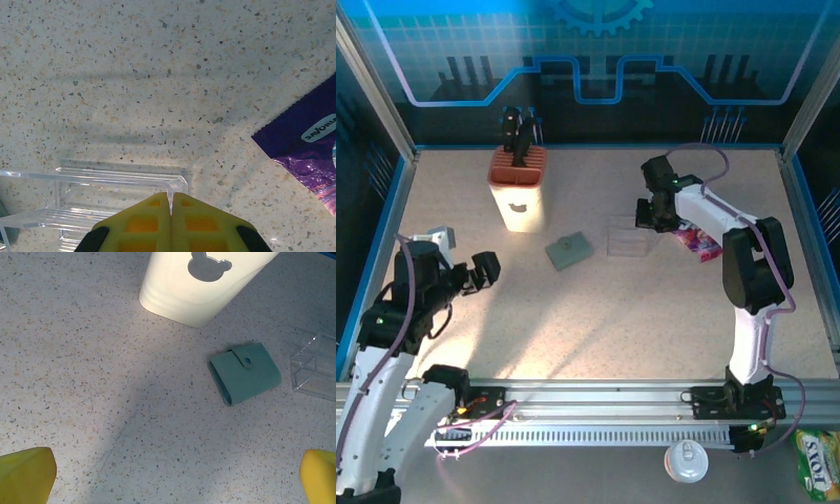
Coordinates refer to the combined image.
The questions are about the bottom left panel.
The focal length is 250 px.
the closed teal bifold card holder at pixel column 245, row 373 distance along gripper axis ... 25.7 cm
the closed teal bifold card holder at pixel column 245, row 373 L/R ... right
